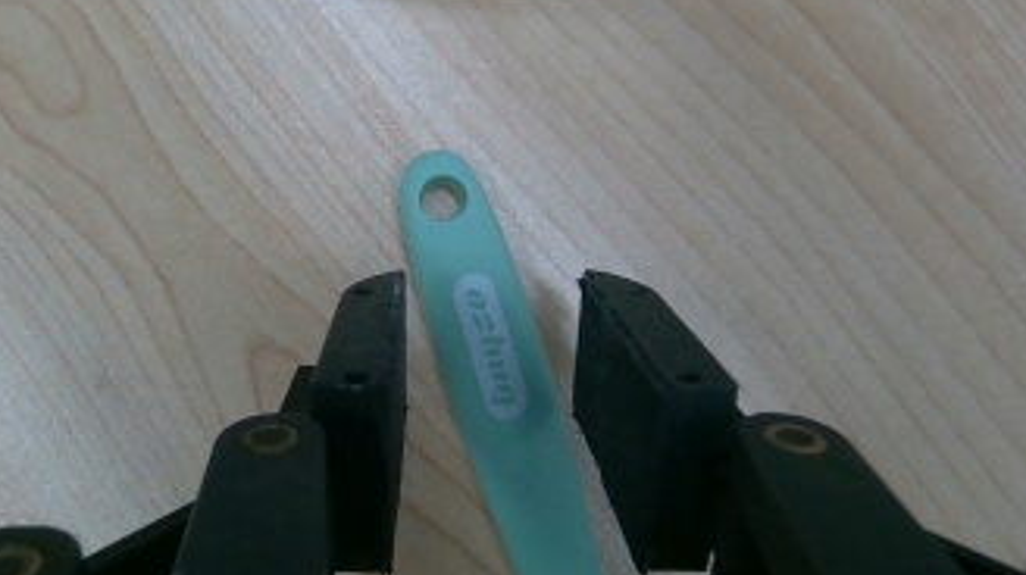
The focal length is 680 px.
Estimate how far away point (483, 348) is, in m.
0.118
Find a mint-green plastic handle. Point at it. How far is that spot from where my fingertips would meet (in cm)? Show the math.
Where the fingertips would meet: pixel (490, 336), depth: about 11.2 cm
Mint-green plastic handle: pixel (498, 385), depth: about 11.7 cm
Ahead = object depth - fingertip depth = 11.7 - 11.2 = 0.5 cm
Right of the fingertips: about 0.2 cm
Down from the fingertips: about 0.9 cm
Total distance = sqrt(ahead^2 + right^2 + down^2) = sqrt(0.5^2 + 0.2^2 + 0.9^2) = 1.0 cm
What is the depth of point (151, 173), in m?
0.121
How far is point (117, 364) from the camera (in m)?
0.119
